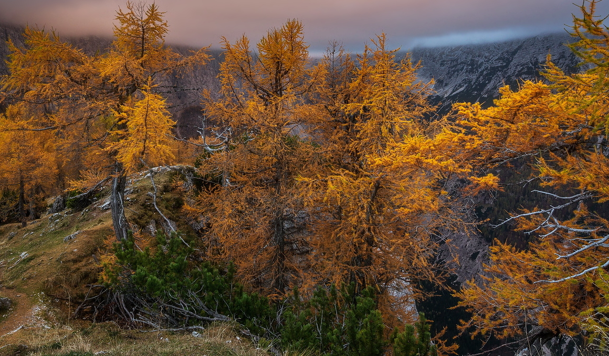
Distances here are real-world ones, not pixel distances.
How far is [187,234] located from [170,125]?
21.6 feet

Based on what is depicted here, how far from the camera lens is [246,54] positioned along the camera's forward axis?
1052 centimetres

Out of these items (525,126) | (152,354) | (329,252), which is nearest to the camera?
(152,354)

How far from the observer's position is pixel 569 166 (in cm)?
843

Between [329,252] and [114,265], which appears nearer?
[114,265]

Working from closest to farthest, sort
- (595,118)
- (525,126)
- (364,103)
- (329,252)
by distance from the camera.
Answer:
(595,118) → (525,126) → (364,103) → (329,252)

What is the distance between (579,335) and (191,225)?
13.5 metres

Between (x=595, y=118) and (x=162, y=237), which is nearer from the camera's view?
(x=595, y=118)

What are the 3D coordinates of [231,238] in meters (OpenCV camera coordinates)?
(-2.38, 1.80, 11.36)

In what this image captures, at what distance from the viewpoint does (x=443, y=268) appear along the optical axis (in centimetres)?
1143

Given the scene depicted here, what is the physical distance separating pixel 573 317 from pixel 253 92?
906cm

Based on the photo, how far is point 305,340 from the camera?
6328 mm

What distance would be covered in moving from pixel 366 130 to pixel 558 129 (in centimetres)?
406

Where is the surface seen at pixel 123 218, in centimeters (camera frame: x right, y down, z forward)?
(-604, 129, 1149)

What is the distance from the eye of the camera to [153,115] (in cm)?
892

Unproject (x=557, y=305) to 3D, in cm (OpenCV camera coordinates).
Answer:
(528, 264, 932)

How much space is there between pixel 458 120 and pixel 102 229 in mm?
12680

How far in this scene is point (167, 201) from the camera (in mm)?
16892

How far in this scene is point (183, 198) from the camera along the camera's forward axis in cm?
1709

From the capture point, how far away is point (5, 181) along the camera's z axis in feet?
62.9

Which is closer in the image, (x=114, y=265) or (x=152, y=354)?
(x=152, y=354)

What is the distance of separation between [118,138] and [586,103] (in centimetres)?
1068

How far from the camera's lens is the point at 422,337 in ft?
19.9
